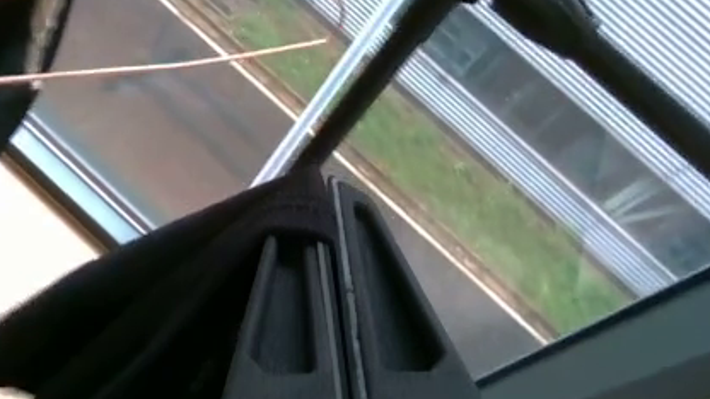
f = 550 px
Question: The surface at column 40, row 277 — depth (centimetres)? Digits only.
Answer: 115.8

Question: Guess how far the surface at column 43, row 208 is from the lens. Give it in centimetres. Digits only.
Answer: 125.6

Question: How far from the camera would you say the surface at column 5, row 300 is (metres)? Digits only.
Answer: 1.086

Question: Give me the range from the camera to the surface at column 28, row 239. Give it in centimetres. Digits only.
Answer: 118.7

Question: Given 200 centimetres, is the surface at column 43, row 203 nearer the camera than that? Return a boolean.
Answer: true

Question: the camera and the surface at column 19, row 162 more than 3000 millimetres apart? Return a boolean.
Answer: false

